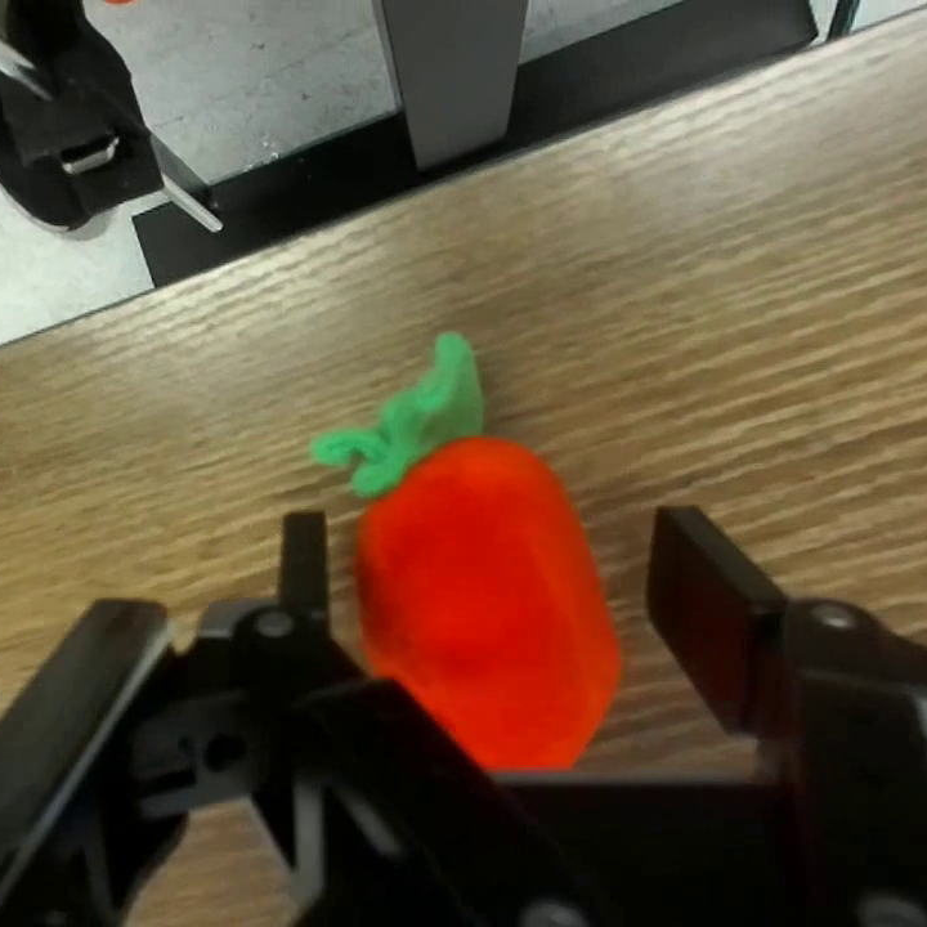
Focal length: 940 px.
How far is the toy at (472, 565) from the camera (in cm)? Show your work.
Real span ≈ 3.9 cm
Edges: (361, 617), (576, 518)
Span in the image = sqrt((576 - 361)^2 + (617 - 518)^2) = 237 px
Depth = focal length * real span / span in the image = 940 * 3.9 / 237 = 15.5 cm
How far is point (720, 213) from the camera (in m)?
0.187
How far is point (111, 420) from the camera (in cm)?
20.3
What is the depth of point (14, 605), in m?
0.210
